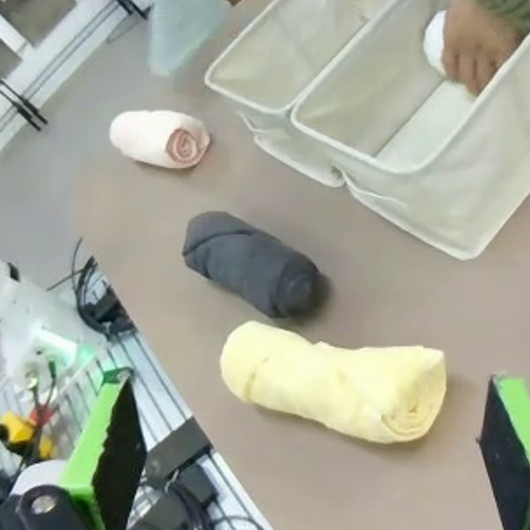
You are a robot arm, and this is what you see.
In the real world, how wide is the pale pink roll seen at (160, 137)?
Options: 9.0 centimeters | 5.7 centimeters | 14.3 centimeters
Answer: 9.0 centimeters
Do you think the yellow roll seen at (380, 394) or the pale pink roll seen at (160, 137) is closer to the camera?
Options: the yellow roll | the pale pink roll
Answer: the yellow roll
